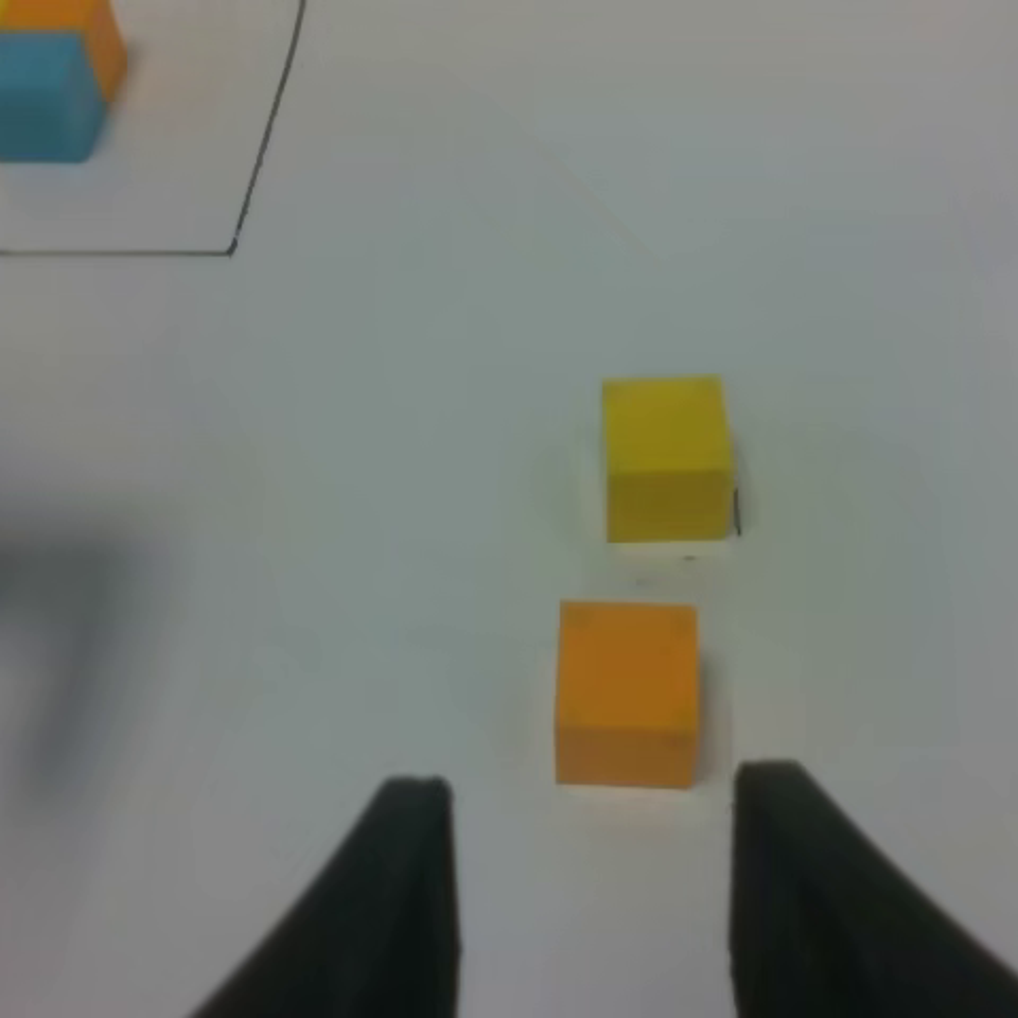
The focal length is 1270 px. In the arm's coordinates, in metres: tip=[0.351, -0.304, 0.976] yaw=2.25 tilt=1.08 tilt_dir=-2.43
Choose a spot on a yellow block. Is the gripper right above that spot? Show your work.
Yellow block: at (667, 459)
Spot straight below the gripper: below the picture
Error right in the picture ~ 0.026 m
Error up in the picture ~ 0.220 m
Picture right, in the arm's axes = (cos(yaw), sin(yaw)) = (cos(2.25), sin(2.25)) = (-0.628, 0.778)
Picture up, in the arm's axes = (-sin(yaw), cos(yaw)) = (-0.778, -0.628)
Move = error right * picture right + error up * picture up = 0.026 * (-0.628, 0.778) + 0.220 * (-0.778, -0.628) = (-0.187, -0.118) m
New position = tip + move = (0.351, -0.304) + (-0.187, -0.118) = (0.164, -0.422) m
Distance to move = sqrt((-0.187)**2 + (-0.118)**2) = 0.221 m
Lined up (within 0.02 m)? 0.221 >= 0.02, so no
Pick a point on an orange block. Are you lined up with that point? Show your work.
Orange block: at (628, 690)
Spot straight below the gripper: below the picture
Error right in the picture ~ 0.010 m
Error up in the picture ~ 0.138 m
Picture right, in the arm's axes = (cos(yaw), sin(yaw)) = (cos(2.25), sin(2.25)) = (-0.628, 0.778)
Picture up, in the arm's axes = (-sin(yaw), cos(yaw)) = (-0.778, -0.628)
Move = error right * picture right + error up * picture up = 0.010 * (-0.628, 0.778) + 0.138 * (-0.778, -0.628) = (-0.114, -0.079) m
New position = tip + move = (0.351, -0.304) + (-0.114, -0.079) = (0.237, -0.383) m
Distance to move = sqrt((-0.114)**2 + (-0.079)**2) = 0.139 m
Lined up (within 0.02 m)? 0.139 >= 0.02, so no
